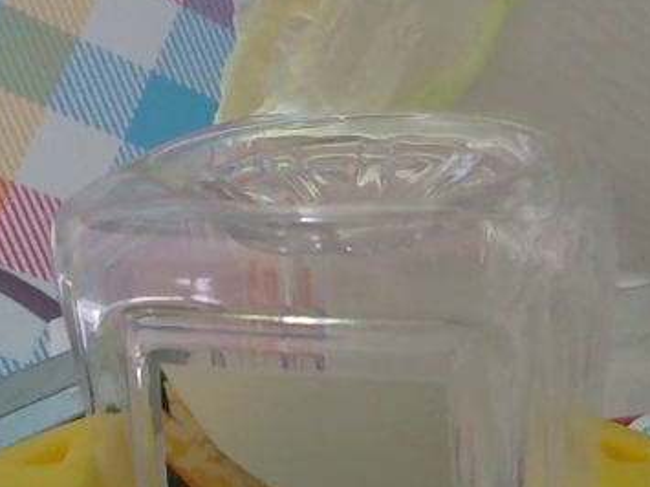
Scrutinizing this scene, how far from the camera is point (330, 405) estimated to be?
7.5 centimetres

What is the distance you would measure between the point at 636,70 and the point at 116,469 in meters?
0.379

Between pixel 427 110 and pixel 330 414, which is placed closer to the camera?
pixel 330 414

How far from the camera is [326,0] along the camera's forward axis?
0.316 meters

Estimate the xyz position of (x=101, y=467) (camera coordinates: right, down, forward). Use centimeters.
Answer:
(-2.4, 2.4, 8.0)

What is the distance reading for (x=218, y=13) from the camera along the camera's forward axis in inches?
33.20

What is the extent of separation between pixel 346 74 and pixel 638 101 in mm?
173

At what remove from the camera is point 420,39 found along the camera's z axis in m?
0.323

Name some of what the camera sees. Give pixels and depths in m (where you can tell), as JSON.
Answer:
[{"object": "bin", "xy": [649, 94], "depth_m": 0.392}, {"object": "clear bottle", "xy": [337, 295]}]

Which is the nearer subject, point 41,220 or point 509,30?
point 509,30

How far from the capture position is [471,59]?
33.6 centimetres

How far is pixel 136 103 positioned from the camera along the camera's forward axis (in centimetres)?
81.0

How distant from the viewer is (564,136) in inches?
15.09

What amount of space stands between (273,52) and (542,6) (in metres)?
0.258

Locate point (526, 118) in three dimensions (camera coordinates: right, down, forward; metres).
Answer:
(0.106, -0.066, 0.374)

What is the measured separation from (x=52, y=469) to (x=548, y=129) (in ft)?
1.143

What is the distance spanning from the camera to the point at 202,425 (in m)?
0.077

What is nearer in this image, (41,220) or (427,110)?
(427,110)
